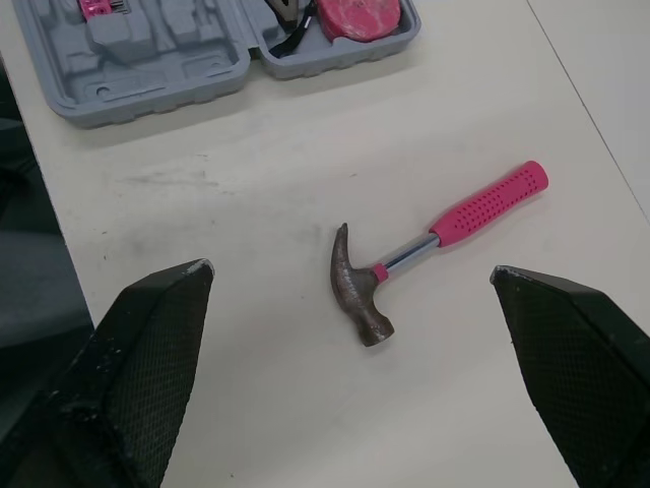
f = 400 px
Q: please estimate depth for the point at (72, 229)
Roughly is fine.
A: 0.23 m
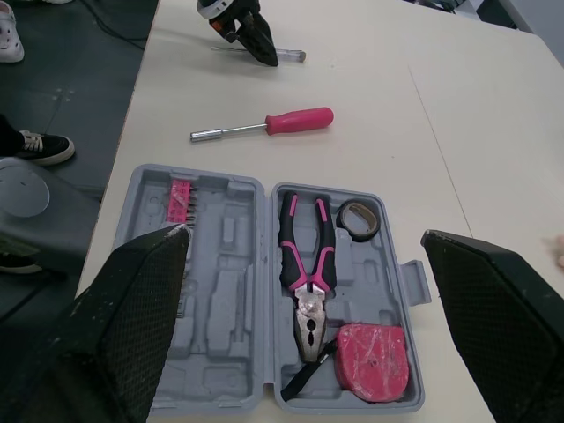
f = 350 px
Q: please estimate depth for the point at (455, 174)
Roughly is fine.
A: 0.45 m
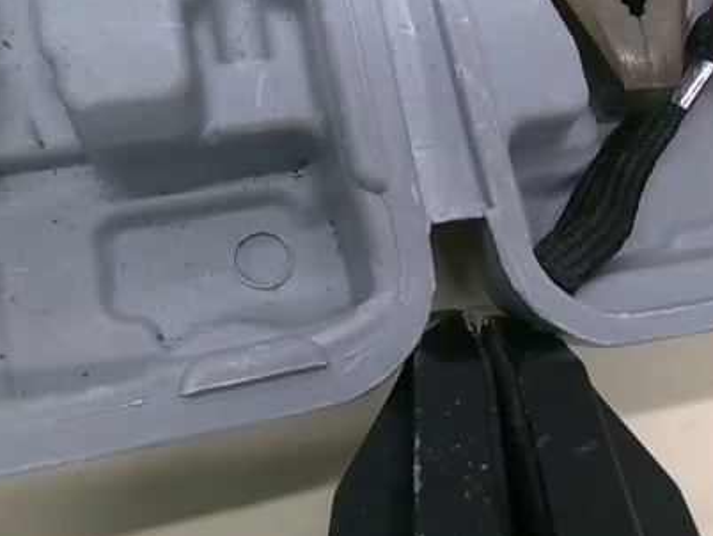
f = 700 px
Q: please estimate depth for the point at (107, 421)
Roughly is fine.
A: 0.07 m
